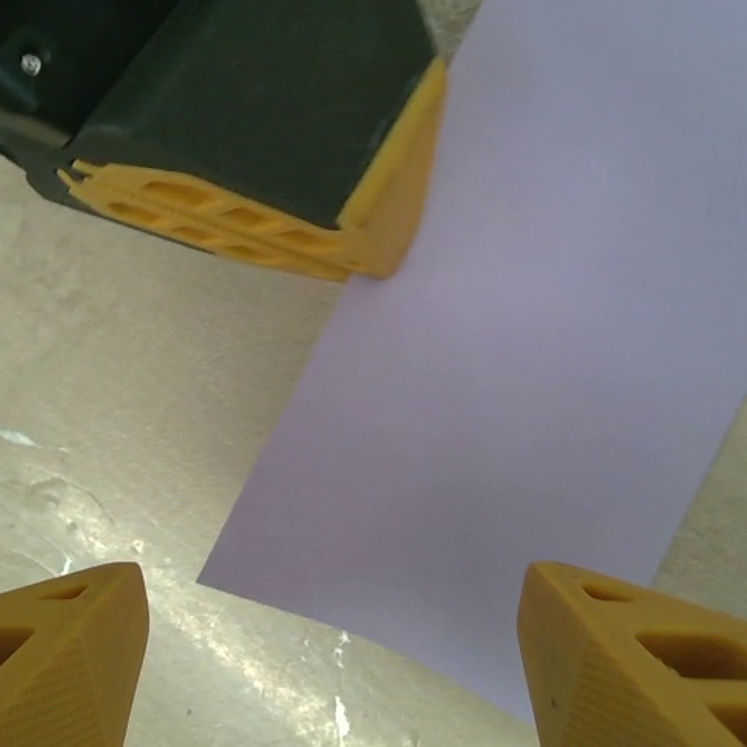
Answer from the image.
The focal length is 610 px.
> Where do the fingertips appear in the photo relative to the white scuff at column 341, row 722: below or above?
above
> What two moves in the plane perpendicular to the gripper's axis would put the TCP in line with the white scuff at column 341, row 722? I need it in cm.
right by 0.2 centimeters and down by 7.4 centimeters
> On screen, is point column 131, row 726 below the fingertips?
yes
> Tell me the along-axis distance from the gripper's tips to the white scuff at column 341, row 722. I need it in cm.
2.7 centimeters
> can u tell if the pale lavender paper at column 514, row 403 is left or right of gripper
right
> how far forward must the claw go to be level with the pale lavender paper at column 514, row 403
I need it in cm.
6.4 centimeters
